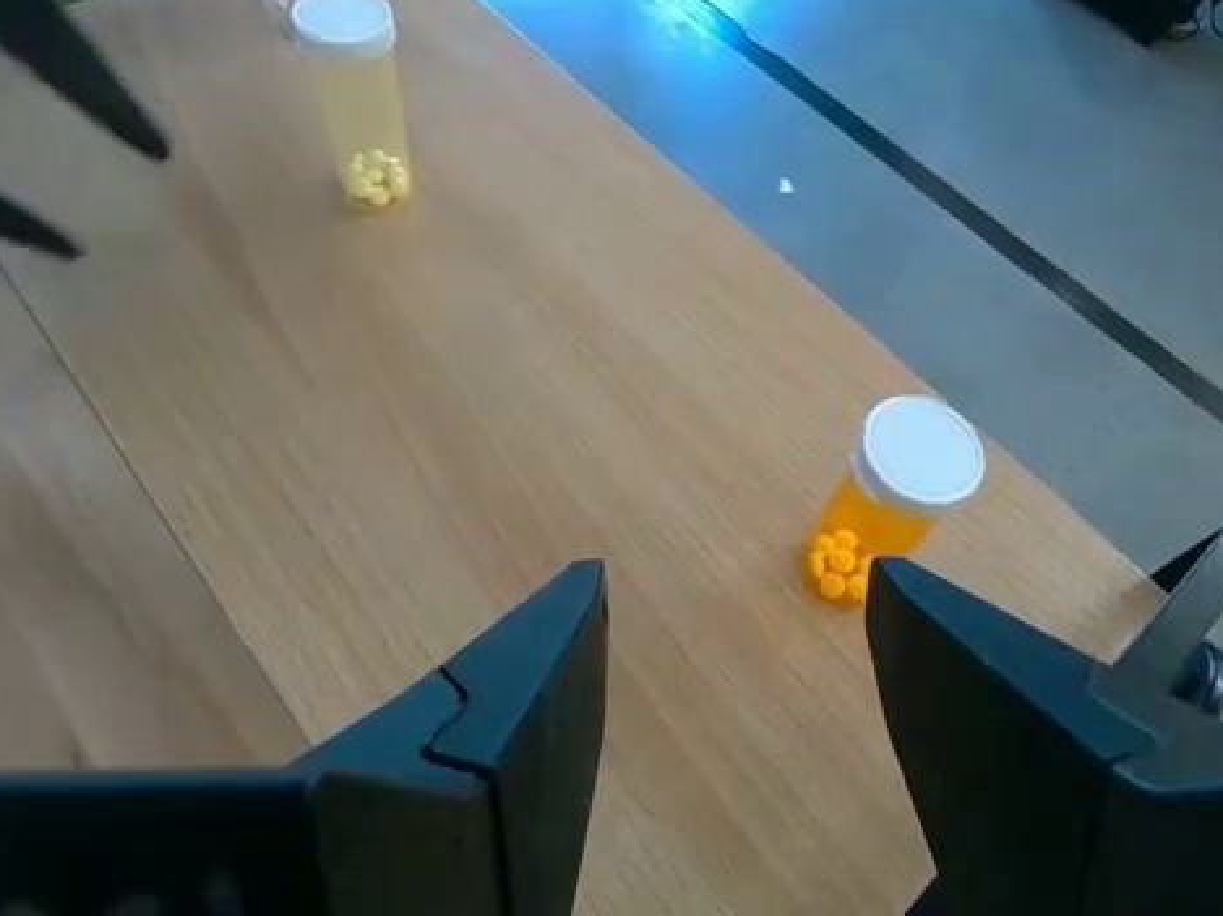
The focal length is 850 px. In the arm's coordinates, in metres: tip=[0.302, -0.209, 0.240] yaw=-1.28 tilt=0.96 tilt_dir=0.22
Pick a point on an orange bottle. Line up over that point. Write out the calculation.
Orange bottle: pixel (890, 499)
Spot straight below the gripper: (670, 780)
Offset right in the image: about 0.038 m
Offset up in the image: about 0.042 m
Image right, in the arm's axes = (cos(yaw), sin(yaw)) = (cos(-1.28), sin(-1.28)) = (0.287, -0.958)
Image up, in the arm's axes = (-sin(yaw), cos(yaw)) = (0.958, 0.287)
Move = offset right * image right + offset up * image up = 0.038 * (0.287, -0.958) + 0.042 * (0.958, 0.287) = (0.051, -0.024) m
Goal = tip + move = (0.302, -0.209) + (0.051, -0.024) = (0.353, -0.233) m
Length of the move = sqrt(0.051^2 + (-0.024)^2) = 0.056 m
Lined up to begin with (within 0.02 m)? 0.056 >= 0.02, so no
